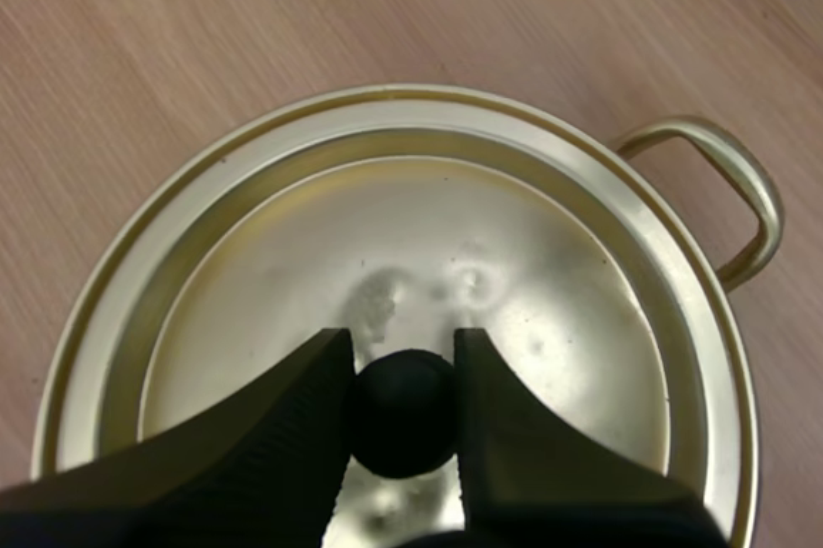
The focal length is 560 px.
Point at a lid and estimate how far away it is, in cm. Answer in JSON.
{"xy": [403, 215], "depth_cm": 16.7}
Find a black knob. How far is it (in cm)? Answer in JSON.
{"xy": [400, 410], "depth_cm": 11.6}
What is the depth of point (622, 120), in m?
0.25
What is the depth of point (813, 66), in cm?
26.4
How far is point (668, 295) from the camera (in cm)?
16.0
